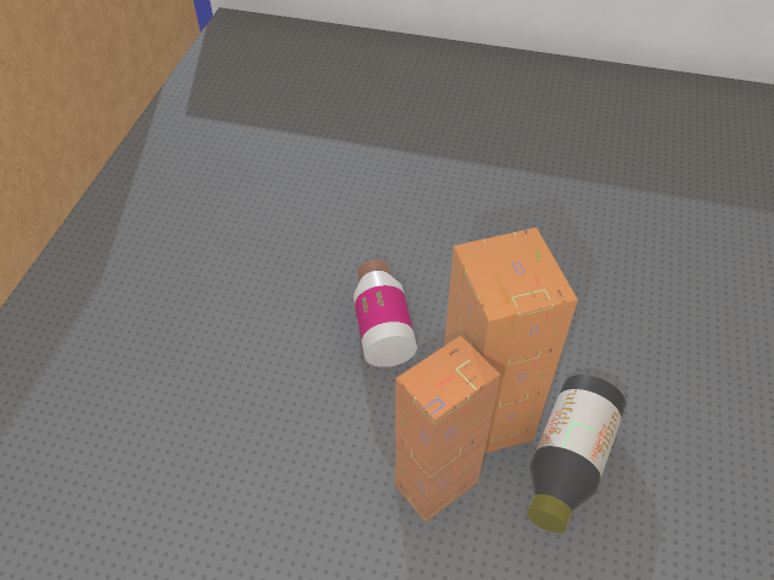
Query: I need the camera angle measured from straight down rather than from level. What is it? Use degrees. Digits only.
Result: 39
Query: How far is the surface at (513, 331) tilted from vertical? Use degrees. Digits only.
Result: 0
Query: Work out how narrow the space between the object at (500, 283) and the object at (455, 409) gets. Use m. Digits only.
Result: 0.005
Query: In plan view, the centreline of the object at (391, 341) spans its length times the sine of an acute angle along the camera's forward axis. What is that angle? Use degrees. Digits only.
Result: 80
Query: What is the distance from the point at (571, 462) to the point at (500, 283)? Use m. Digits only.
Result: 0.162
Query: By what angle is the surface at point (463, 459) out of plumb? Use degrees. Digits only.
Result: 0
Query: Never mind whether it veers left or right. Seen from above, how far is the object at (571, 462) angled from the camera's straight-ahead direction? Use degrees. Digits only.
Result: 27
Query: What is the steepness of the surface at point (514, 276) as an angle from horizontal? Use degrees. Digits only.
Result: 0
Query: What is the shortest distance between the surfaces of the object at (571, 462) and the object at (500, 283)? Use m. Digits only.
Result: 0.006
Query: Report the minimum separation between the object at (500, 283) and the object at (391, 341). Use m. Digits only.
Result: 0.037
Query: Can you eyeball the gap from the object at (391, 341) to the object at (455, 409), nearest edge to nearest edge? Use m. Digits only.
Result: 0.086
